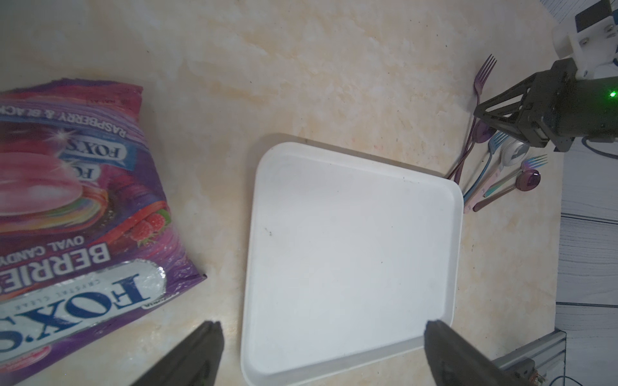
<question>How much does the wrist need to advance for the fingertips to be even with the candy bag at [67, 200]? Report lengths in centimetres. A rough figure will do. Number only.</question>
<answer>5</answer>
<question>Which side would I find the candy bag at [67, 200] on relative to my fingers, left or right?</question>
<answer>left</answer>
